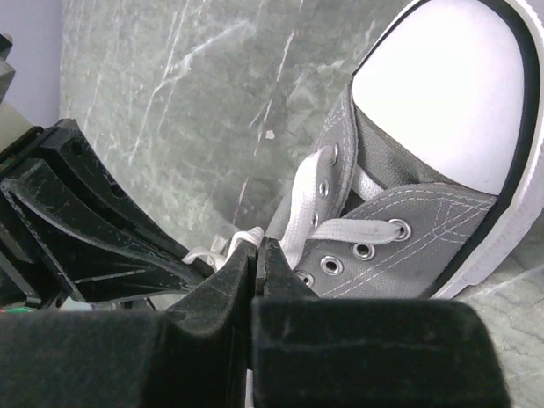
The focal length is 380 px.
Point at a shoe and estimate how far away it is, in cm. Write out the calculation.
Location: (413, 203)
Edge pixels: (342, 92), (542, 206)
Size in the image = sqrt((542 - 342)^2 + (206 - 92)^2) = 230 px
True size: about 8.1 cm
Distance = focal length * true size / size in the image = 380 * 8.1 / 230 = 13.4 cm
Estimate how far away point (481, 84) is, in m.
0.11
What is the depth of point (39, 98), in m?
0.63
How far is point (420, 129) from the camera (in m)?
0.12
